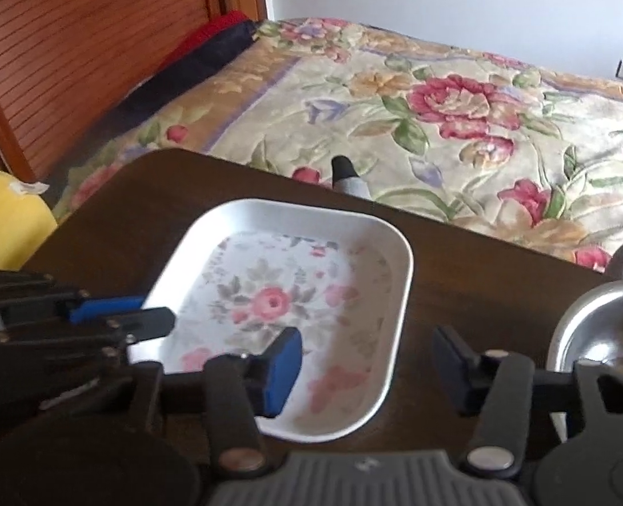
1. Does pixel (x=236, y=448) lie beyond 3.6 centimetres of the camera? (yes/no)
Yes.
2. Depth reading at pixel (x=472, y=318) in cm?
About 23.1 centimetres.
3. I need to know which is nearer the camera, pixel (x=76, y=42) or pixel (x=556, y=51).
Pixel (x=76, y=42).
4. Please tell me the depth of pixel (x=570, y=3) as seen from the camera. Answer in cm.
About 127.0 centimetres.
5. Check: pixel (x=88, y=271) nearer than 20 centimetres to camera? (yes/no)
No.
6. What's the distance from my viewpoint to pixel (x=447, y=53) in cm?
About 103.3 centimetres.
